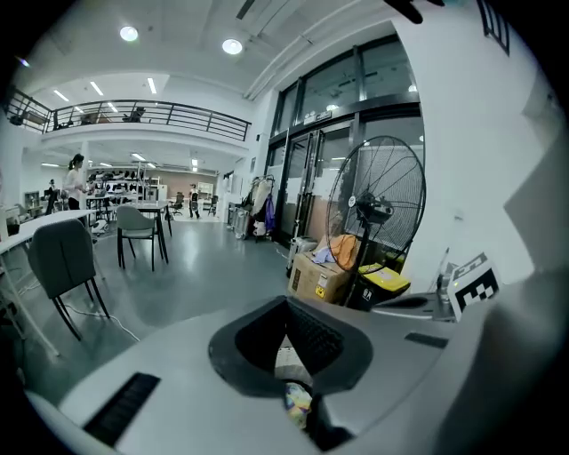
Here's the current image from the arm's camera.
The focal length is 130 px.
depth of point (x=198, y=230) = 330.8 centimeters
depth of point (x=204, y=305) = 105.2 centimeters
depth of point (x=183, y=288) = 117.8 centimeters
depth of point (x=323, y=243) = 158.8 centimeters
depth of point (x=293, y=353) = 46.8 centimeters
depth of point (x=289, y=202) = 295.9 centimeters
